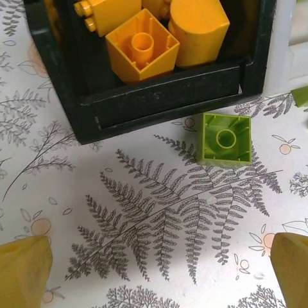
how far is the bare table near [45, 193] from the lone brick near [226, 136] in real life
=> 12.8 centimetres
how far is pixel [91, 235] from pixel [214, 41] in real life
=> 14.8 centimetres
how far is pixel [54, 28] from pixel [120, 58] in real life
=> 4.5 centimetres
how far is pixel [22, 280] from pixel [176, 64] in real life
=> 16.0 centimetres
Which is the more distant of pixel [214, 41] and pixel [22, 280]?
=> pixel [214, 41]
